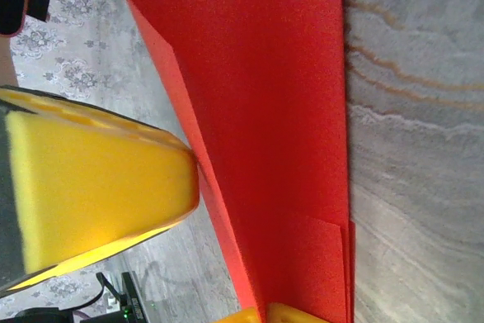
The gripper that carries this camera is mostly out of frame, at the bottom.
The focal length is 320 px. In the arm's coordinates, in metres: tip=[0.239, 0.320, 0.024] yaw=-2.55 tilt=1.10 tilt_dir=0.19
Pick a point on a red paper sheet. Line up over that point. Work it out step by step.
Red paper sheet: at (251, 70)
Where the gripper would land: (295, 312)
Offset right in the picture ≈ -0.006 m
Offset up in the picture ≈ 0.072 m
Picture right, in the arm's axes = (cos(yaw), sin(yaw)) = (cos(-2.55), sin(-2.55)) = (-0.830, -0.558)
Picture up, in the arm's axes = (-sin(yaw), cos(yaw)) = (0.558, -0.830)
Move = offset right · picture right + offset up · picture up = -0.006 · (-0.830, -0.558) + 0.072 · (0.558, -0.830) = (0.045, -0.056) m
Target = tip + move = (0.239, 0.320) + (0.045, -0.056) = (0.284, 0.264) m
Distance to move = √(0.045² + (-0.056)²) = 0.072 m
Lined up to begin with (within 0.02 m)? 0.072 ≥ 0.02, so no
